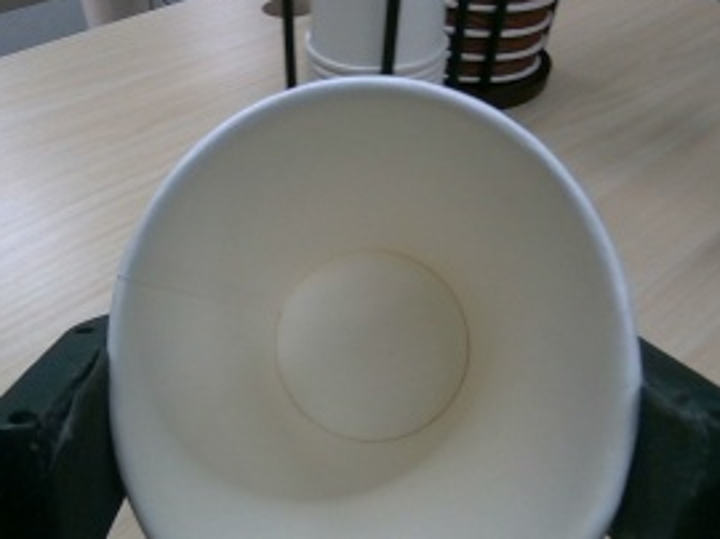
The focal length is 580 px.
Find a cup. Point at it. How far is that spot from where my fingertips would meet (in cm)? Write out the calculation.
Where the fingertips would meet: pixel (346, 337), depth ≈ 11.2 cm
Cup: pixel (369, 345), depth ≈ 11.9 cm
Forward = object depth − fingertip depth = 11.9 − 11.2 = 0.7 cm
Right of the fingertips ≈ 0.6 cm
Down from the fingertips ≈ 0.2 cm
Straight-line distance = √(forward² + right² + down²) = √(0.7² + 0.6² + 0.2²) = 0.9 cm
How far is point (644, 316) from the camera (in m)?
0.24
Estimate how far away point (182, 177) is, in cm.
8.4
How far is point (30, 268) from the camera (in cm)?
29.2
